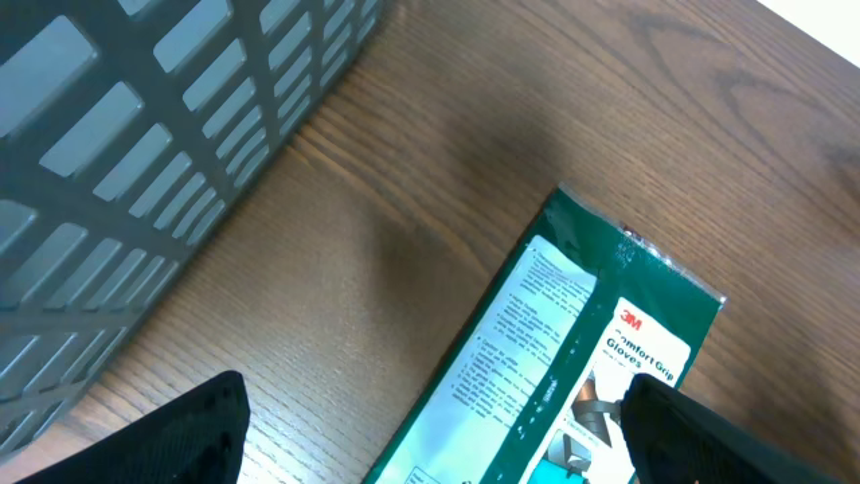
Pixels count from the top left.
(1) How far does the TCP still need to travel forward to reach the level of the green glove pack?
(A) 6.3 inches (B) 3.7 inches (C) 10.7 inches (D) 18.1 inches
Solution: A
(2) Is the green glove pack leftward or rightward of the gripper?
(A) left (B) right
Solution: B
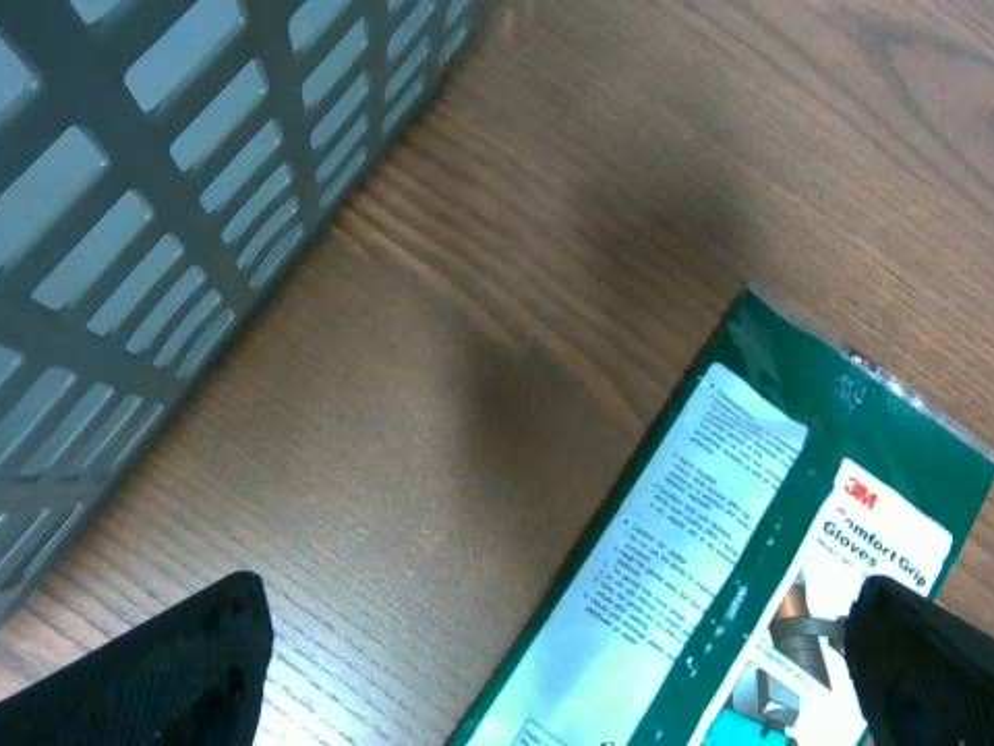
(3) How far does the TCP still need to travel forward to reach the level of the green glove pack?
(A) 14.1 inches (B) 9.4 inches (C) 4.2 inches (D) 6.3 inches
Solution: D
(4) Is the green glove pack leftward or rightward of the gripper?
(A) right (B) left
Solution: A
